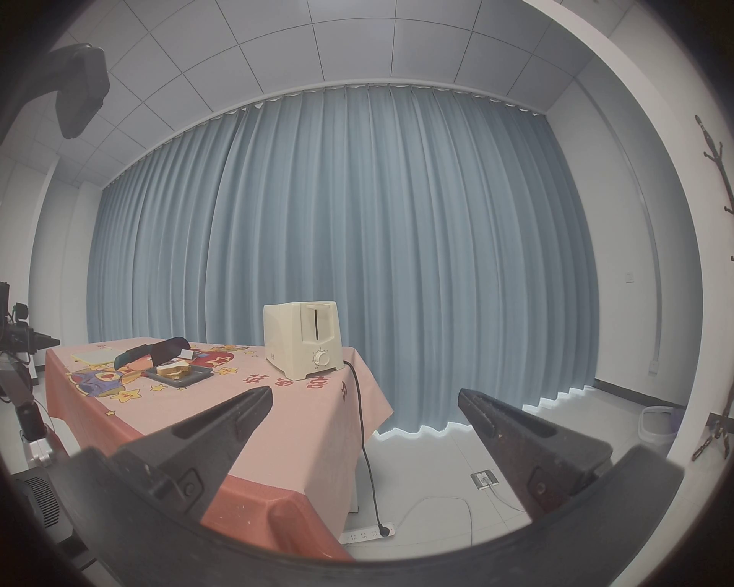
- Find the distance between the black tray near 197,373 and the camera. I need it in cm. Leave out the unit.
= 35.0
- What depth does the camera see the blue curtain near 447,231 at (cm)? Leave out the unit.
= 120.8
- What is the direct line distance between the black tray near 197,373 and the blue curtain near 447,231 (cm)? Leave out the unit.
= 137.2
